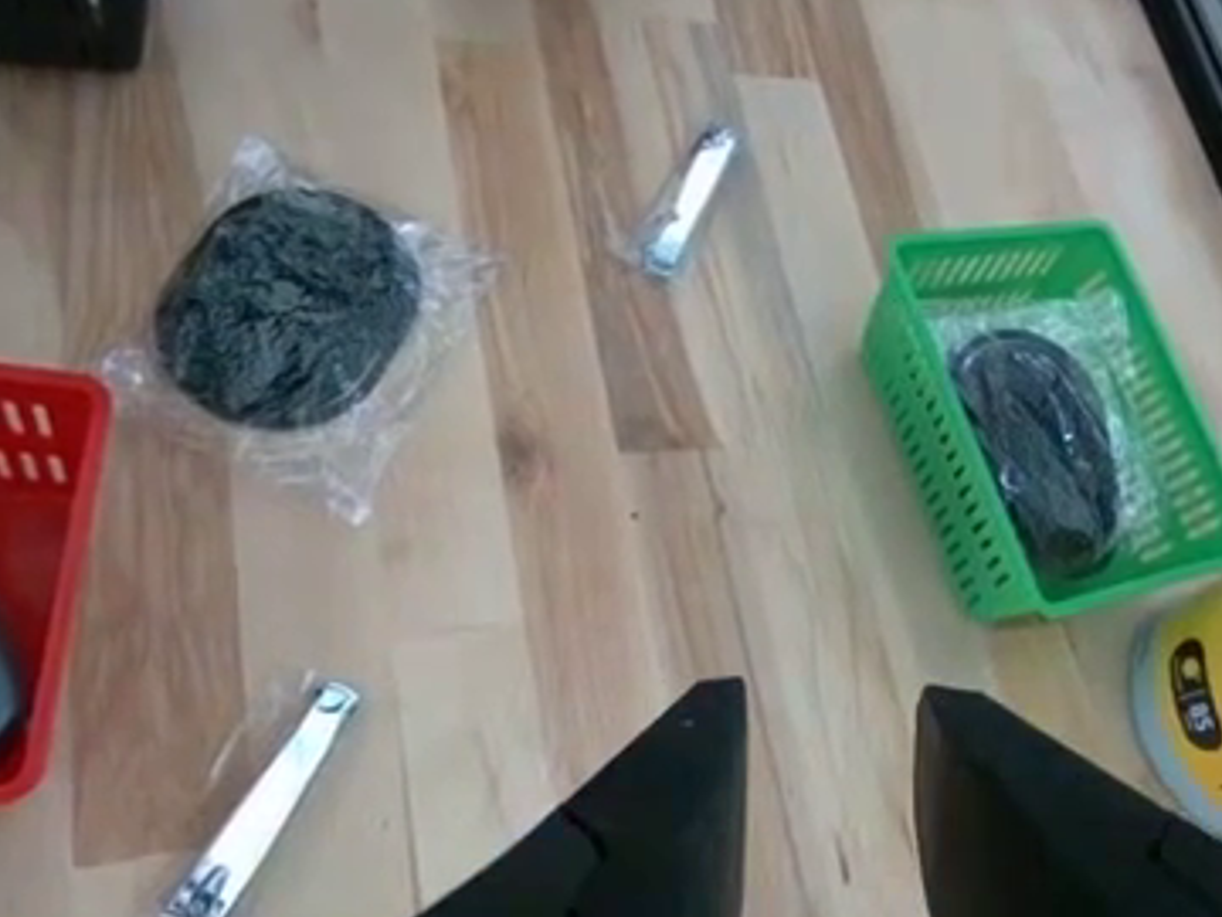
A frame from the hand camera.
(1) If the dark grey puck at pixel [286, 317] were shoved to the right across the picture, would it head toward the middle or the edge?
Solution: the middle
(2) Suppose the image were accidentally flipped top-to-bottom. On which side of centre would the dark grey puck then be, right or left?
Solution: left
